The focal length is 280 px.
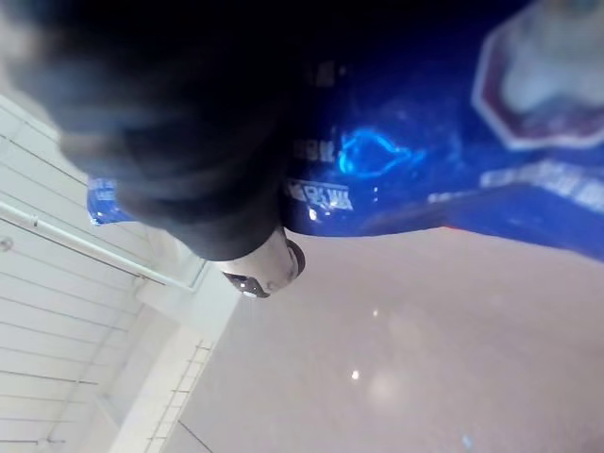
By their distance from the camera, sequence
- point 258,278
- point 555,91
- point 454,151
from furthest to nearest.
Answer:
point 258,278 → point 454,151 → point 555,91

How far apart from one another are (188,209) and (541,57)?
7.5 centimetres

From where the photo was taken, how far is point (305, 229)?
9.1 centimetres

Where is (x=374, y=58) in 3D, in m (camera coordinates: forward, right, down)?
(0.062, 0.017, -0.038)

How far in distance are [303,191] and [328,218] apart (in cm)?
1.2

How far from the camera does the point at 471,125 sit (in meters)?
0.06

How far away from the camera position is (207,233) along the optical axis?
77 mm

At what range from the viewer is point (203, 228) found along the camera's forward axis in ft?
0.25

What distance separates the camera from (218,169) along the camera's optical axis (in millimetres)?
61

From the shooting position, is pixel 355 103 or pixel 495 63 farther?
pixel 355 103

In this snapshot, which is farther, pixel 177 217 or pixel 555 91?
pixel 177 217

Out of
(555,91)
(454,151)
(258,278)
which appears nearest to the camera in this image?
(555,91)

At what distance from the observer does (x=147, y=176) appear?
62mm

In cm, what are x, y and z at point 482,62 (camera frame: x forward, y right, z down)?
(5.1, 3.4, -3.1)

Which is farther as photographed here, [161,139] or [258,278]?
[258,278]

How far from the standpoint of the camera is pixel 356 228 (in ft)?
0.30

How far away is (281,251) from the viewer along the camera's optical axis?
4.49 inches

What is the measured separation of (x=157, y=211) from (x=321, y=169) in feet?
0.15

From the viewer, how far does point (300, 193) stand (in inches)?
3.46

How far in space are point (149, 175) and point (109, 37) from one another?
25 mm

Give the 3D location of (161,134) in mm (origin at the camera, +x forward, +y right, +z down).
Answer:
(54, -25, -19)

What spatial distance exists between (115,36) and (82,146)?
0.086ft
